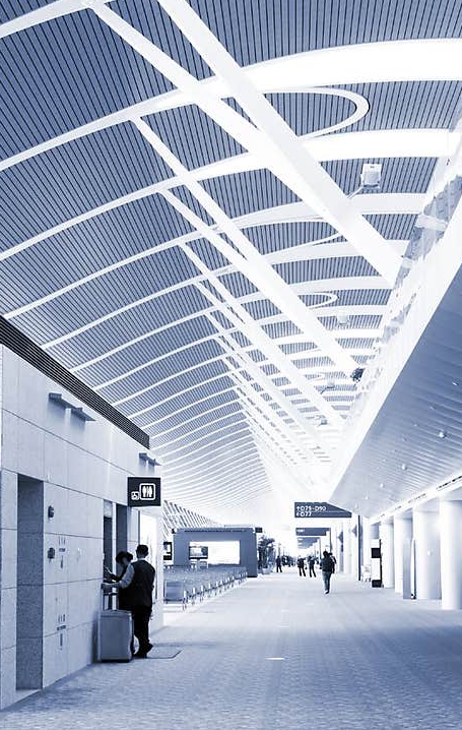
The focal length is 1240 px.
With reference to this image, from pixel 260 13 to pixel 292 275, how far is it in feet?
70.7

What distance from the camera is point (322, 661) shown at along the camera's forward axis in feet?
55.5

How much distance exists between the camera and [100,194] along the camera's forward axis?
33.5 meters

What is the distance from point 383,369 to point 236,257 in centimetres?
1185

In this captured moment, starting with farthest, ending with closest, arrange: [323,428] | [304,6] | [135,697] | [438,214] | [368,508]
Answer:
[323,428], [368,508], [304,6], [438,214], [135,697]

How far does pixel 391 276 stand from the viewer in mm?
20687

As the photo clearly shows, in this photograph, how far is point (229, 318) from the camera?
51.3 m

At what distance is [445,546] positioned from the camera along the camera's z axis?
3344 cm

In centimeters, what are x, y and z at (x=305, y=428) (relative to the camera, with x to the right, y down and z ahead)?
(378, 324, 6295)

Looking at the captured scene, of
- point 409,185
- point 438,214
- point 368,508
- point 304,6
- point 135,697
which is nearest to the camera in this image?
point 135,697

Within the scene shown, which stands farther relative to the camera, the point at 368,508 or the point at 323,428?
the point at 323,428

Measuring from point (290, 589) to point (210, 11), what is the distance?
3490cm

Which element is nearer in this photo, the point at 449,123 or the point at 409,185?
the point at 449,123

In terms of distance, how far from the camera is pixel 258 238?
38.2 meters

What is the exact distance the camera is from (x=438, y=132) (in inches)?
1098

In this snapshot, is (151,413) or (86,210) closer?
(86,210)

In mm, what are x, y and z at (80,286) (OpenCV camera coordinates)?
(-4906, -2543, 41095)

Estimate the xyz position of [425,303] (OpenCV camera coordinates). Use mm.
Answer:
(2698, -843, 17184)

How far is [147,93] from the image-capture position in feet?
88.6

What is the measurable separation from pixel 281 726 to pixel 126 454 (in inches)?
457

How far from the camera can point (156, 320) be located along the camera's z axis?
50692 millimetres

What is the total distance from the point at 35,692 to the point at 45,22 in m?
13.4

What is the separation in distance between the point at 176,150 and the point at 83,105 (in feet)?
12.7
